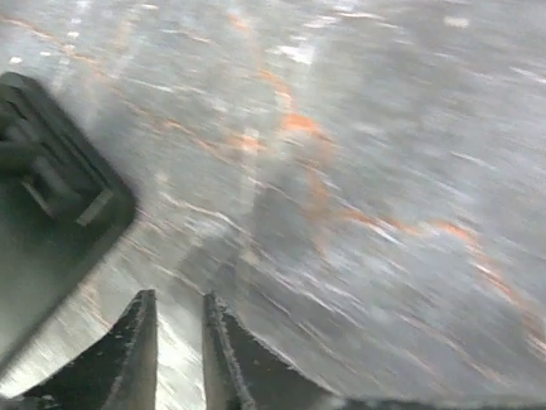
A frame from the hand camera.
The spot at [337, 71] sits 15.2 centimeters from the camera.
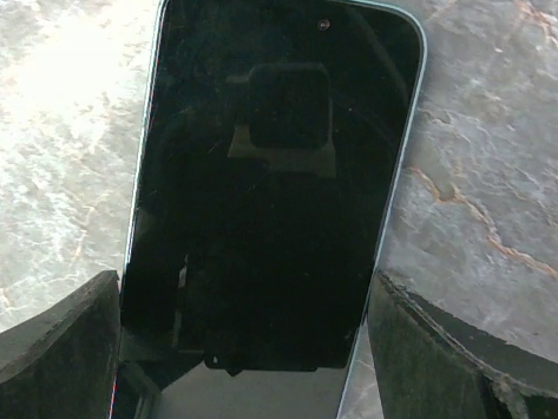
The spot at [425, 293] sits 15.7 centimeters from the camera.
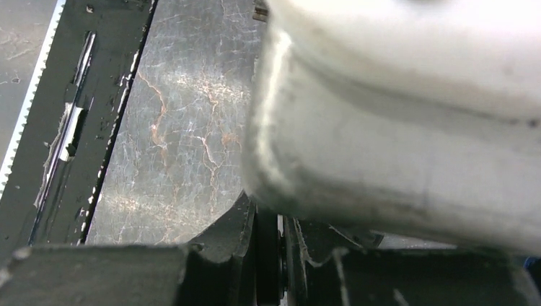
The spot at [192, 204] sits 37.6 centimeters from the camera.
